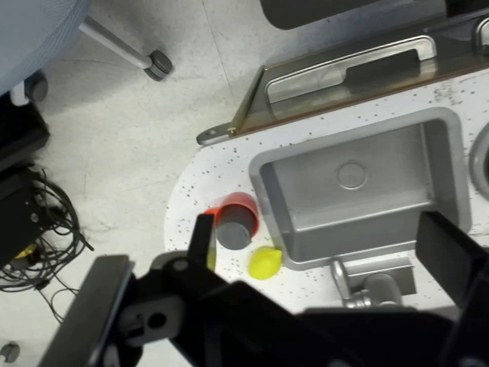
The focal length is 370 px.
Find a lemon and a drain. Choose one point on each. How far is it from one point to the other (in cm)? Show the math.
Lemon: pixel (265, 263), depth ≈ 50.2 cm
Drain: pixel (351, 176), depth ≈ 53.0 cm
Difference in the image plane ≈ 17.1 cm
Depth difference = 53.0 − 50.2 = 2.8 cm
Straight-line distance = √(difference in the image plane² + depth difference²) = √(17.1² + 2.8²) = 17.3 cm
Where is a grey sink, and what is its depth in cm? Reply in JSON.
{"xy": [387, 178], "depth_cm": 52.3}
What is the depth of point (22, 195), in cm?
107.7
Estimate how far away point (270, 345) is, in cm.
7.5
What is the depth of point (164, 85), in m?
0.98
